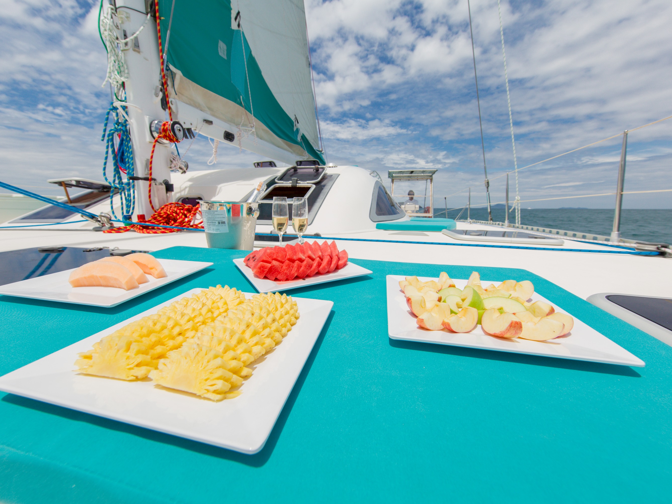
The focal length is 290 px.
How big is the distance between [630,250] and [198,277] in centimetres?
228

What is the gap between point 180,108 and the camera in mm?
2745

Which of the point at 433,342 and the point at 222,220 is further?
the point at 222,220

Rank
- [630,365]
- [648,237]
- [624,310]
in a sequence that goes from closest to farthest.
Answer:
1. [630,365]
2. [624,310]
3. [648,237]

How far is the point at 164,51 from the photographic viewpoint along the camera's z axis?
245 centimetres

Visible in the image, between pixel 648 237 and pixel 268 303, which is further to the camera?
pixel 648 237

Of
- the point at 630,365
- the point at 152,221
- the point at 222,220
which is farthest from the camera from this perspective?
the point at 152,221

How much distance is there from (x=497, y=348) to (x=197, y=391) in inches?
17.9

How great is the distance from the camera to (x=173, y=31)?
2474 mm

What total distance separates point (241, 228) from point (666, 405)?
1383mm

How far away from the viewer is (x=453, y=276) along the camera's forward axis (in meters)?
1.04

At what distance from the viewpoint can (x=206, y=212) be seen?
1314mm

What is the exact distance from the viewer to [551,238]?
7.03 ft

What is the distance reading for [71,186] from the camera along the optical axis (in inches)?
123

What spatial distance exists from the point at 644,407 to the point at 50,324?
106 cm

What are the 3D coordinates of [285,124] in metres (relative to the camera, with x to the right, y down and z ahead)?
(-0.80, -2.01, 4.56)

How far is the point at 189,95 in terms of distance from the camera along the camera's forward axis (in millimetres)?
2861

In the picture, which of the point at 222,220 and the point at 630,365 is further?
the point at 222,220

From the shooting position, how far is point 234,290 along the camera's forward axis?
595mm

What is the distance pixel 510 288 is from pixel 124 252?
1.41m

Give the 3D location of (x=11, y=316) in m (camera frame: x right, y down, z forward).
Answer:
(-0.74, 0.15, 0.64)

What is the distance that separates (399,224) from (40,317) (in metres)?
2.29

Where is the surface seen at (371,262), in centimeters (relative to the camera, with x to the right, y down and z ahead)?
(15, 4, 121)
